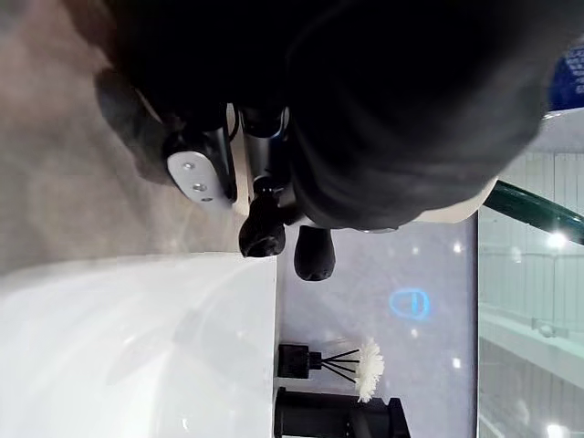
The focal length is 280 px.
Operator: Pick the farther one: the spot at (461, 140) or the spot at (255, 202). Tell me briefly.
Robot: The spot at (255, 202) is the farther one.
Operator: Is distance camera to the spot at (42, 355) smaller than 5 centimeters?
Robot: no
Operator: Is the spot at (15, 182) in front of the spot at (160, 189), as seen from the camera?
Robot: yes
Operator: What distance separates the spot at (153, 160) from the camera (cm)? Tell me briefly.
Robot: It's 9.7 centimeters away.
